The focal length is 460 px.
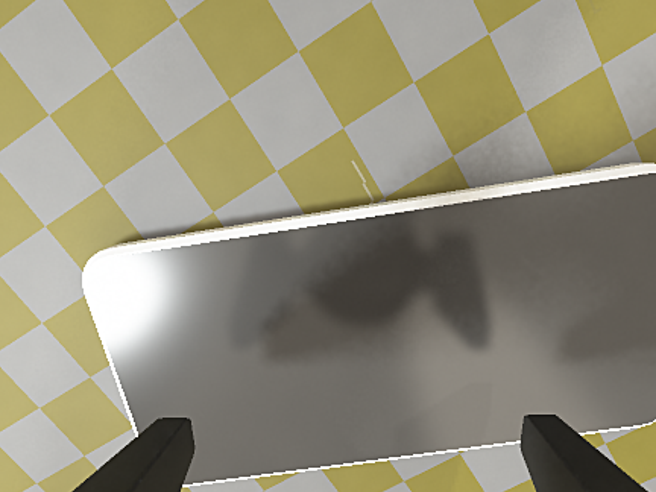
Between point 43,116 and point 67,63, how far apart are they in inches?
0.56

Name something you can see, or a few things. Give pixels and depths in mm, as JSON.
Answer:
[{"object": "phone", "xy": [403, 322], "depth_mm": 117}]

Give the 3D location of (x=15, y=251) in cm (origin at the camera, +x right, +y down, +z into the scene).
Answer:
(-8.2, 0.2, 13.0)

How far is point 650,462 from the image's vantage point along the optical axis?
0.130 m

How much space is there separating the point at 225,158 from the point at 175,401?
2.63 inches

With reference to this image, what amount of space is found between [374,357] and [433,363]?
1.6cm

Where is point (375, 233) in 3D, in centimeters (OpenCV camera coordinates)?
(1.2, -0.3, 11.3)

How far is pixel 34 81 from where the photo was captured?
4.69 inches

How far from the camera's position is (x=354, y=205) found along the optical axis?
120 mm

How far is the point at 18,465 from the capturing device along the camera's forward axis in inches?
5.74

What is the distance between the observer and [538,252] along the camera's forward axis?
0.362 ft

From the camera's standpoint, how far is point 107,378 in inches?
5.38

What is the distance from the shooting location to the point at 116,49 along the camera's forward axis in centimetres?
11.6

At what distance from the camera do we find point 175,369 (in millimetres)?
125
